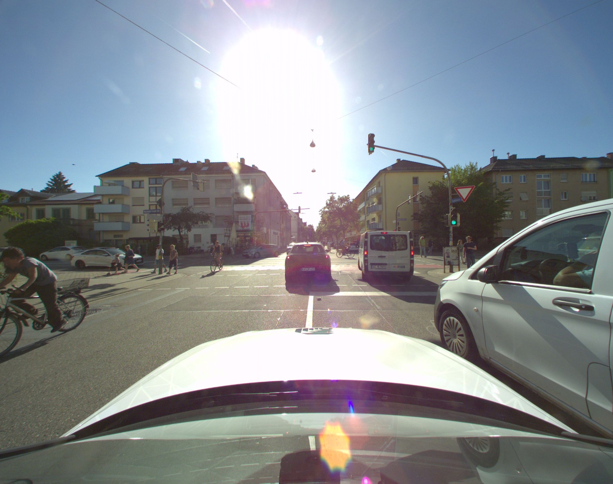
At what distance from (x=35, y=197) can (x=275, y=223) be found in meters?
39.1

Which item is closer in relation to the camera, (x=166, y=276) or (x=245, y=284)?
(x=245, y=284)

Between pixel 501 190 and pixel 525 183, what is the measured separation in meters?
3.85

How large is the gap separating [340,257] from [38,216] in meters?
48.7

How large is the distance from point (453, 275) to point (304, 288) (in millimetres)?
5228

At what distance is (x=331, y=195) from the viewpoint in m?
45.3

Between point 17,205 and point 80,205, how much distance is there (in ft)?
32.1

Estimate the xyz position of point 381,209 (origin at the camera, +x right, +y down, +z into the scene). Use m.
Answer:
(10.91, -4.85, 35.62)

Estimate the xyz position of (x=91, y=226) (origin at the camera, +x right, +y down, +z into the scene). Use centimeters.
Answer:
(-3450, -229, 3607)

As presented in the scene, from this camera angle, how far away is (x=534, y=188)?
34.8 metres

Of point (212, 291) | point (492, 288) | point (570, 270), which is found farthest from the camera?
point (212, 291)

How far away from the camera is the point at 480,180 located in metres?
34.0

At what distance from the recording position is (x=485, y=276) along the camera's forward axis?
2.20 metres

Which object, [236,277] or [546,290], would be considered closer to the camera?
[546,290]

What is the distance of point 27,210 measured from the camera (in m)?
36.3

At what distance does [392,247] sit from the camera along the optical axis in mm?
8645

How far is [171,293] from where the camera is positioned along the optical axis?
23.8 ft

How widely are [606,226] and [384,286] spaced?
6676 mm

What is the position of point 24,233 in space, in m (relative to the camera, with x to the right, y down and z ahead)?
(-35.42, -0.89, 28.39)

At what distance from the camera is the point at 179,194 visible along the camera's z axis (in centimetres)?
3581

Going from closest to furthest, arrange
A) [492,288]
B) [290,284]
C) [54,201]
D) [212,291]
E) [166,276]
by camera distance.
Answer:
[492,288]
[212,291]
[290,284]
[166,276]
[54,201]

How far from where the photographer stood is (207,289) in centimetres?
775

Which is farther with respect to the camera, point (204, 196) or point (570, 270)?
point (204, 196)
